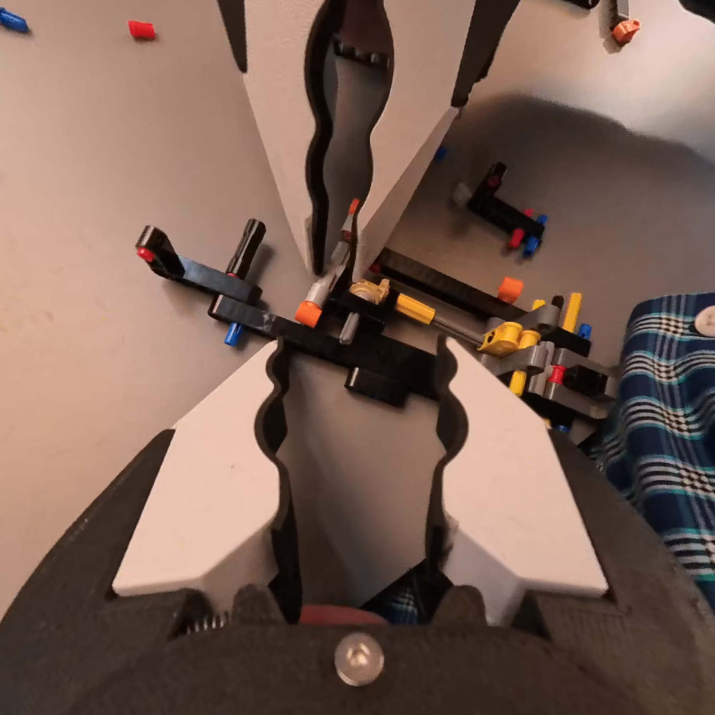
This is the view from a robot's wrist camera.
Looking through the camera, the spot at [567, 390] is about 15.9cm away.
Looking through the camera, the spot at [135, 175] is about 16.7cm away.
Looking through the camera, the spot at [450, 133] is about 20.9cm away.
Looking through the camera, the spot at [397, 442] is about 15.3cm away.
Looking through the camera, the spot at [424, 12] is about 11.3cm away.
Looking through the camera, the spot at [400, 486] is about 14.7cm away.
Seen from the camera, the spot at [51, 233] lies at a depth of 15.2cm.
